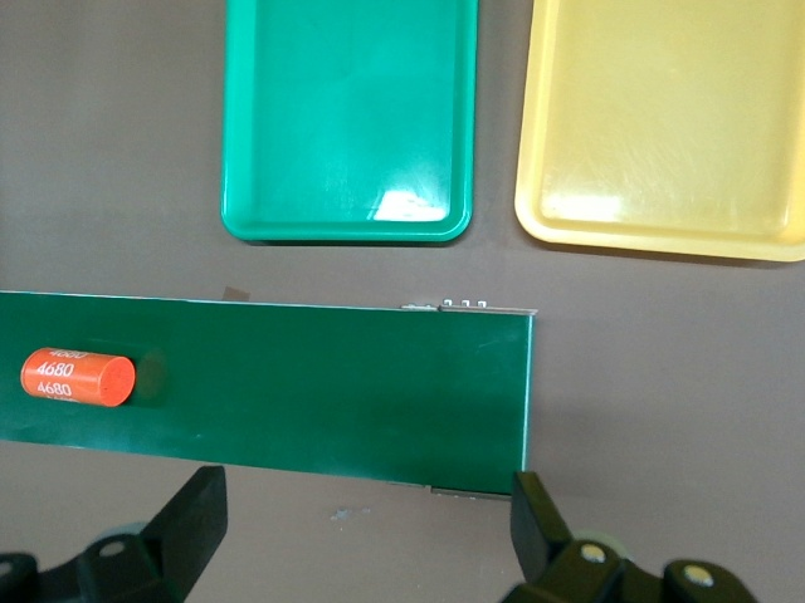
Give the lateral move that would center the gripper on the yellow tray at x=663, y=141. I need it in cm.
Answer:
right by 25.0cm
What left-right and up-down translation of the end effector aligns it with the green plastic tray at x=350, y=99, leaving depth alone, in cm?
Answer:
left by 4.2cm; up by 22.8cm
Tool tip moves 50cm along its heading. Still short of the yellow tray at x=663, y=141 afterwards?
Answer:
no
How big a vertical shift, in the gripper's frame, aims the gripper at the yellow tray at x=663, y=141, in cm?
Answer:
up by 17.6cm
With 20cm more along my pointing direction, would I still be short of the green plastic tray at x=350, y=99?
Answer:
yes
